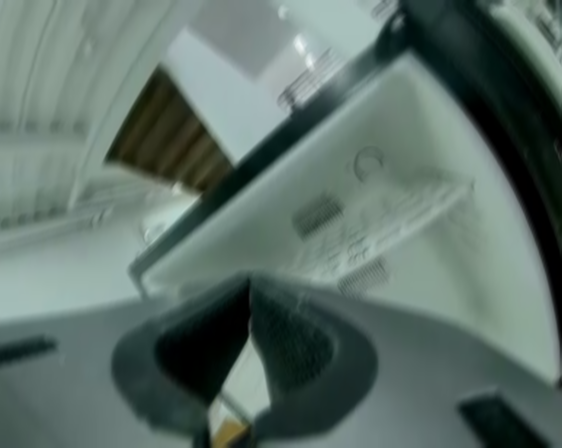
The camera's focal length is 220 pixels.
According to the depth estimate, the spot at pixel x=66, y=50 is 778 millimeters from the camera.
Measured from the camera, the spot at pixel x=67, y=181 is 1879 millimeters away.
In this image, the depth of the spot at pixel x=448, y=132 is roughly 147 millimeters.
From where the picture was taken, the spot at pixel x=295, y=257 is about 419 millimeters away.
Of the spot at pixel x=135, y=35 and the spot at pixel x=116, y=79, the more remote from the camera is the spot at pixel x=116, y=79.
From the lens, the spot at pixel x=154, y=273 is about 259 millimeters away.
